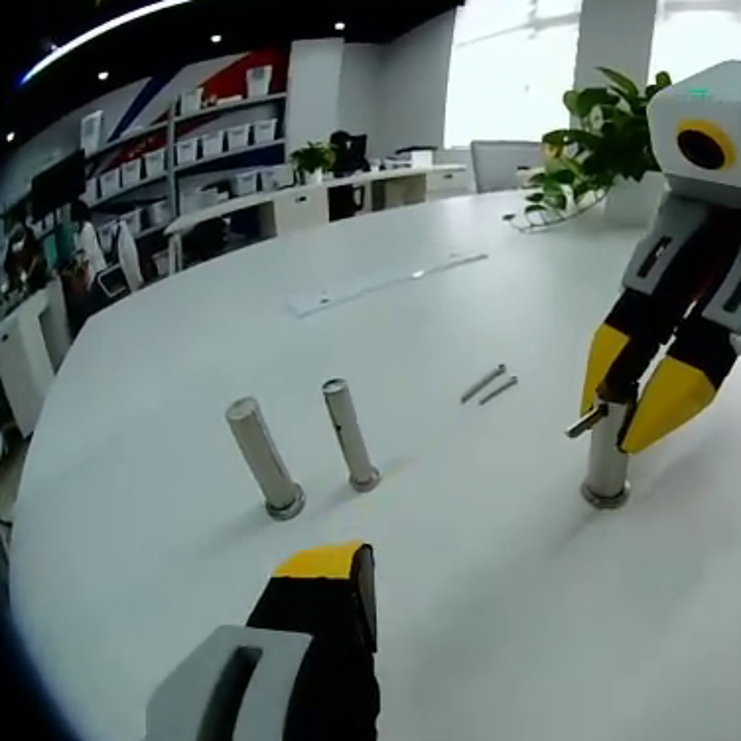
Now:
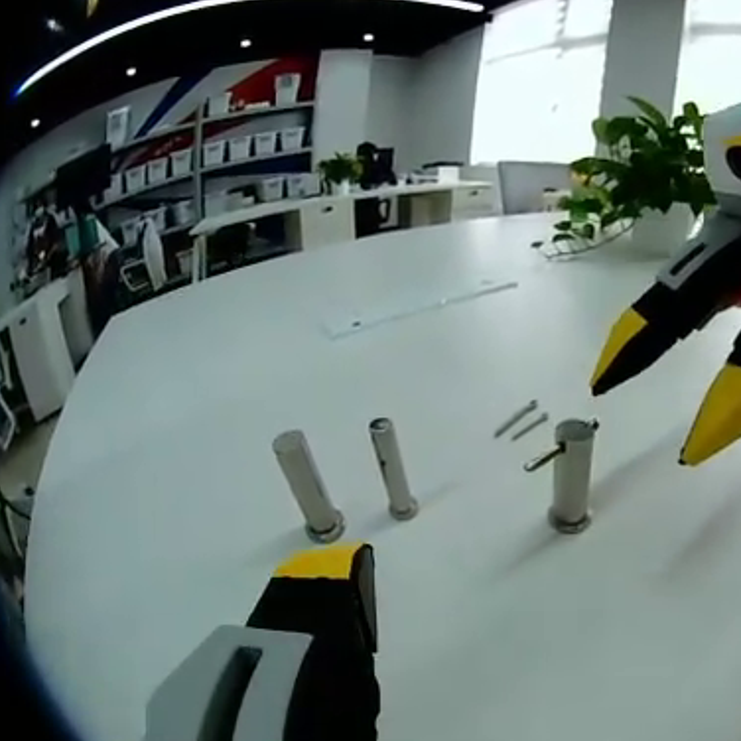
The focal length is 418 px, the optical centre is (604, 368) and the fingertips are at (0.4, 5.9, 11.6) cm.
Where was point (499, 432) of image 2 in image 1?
[466, 397]
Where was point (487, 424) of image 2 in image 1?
[454, 390]
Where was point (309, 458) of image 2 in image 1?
[264, 430]
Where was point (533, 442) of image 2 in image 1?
[501, 406]
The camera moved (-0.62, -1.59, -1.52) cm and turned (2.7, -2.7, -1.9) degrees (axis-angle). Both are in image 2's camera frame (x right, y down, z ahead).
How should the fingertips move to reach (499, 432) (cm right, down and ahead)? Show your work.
Same point in image 1: (466, 397)
Lens distortion: small
With the camera's turn undone = (466, 397) rotated by (-2.7, 2.7, 1.9) degrees = (486, 412)
Disparity in y = 412 − 432 = -20 px
Pixels from centre = 412 − 368 = 44 px
Depth = (focal length × move down − pixels from centre × move ahead) ÷ disparity = (418 × (-1.59) − 44 × (-1.52)) ÷ (-20) = (-664.62 − (-66.88)) ÷ (-20) = -597.74 ÷ (-20) = 29.9 cm
Right of the camera ≈ -7.7 cm
Down from the camera ≈ 4.7 cm
From the fingertips = (right, down, depth) − fingertips = (-7.7, 4.7, 29.9) − (0.4, 5.9, 11.6) = (-8.1, -1.2, 18.3) cm
Would closing now pinch that exact spot? no
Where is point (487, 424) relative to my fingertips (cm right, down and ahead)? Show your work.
Same point in image 1: (454, 390)
Lens distortion: too large to triangulate
Estimated depth ≈ 30.5 cm
Right of the camera ≈ -8.8 cm
Down from the camera ≈ 4.2 cm
From the fingertips = (right, down, depth) − fingertips = (-8.8, 4.2, 30.5) − (0.4, 5.9, 11.6) = (-9.2, -1.7, 18.9) cm
Would closing now pinch that exact spot? no
